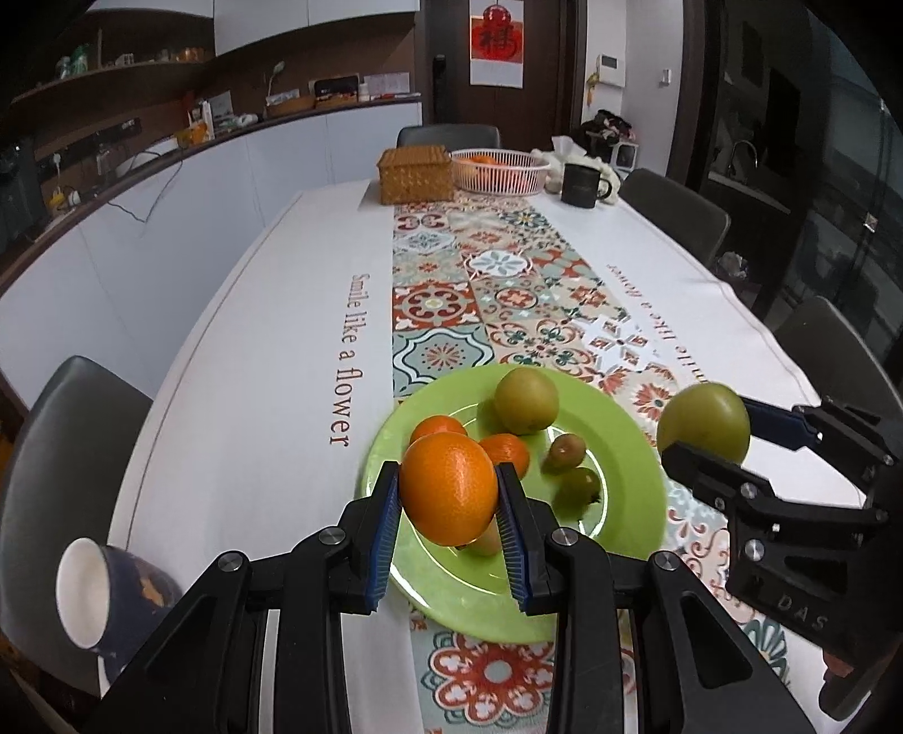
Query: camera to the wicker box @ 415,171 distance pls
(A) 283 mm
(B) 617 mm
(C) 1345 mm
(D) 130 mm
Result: (B) 617 mm
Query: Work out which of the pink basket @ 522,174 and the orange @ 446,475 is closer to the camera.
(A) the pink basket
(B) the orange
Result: (B) the orange
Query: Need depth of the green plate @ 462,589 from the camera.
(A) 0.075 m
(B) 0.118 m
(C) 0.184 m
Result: (C) 0.184 m
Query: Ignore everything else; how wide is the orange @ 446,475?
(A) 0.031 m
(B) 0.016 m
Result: (A) 0.031 m
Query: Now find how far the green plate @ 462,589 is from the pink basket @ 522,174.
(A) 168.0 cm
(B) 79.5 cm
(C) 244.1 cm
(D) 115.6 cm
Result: (B) 79.5 cm
